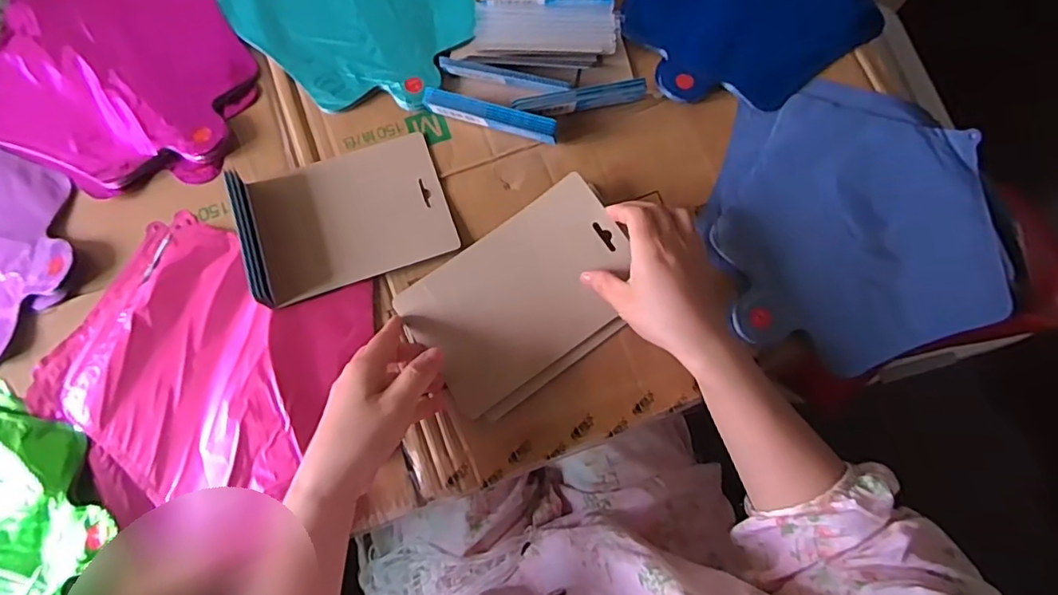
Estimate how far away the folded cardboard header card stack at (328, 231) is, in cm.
45.2
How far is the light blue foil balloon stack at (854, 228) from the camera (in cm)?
48.1
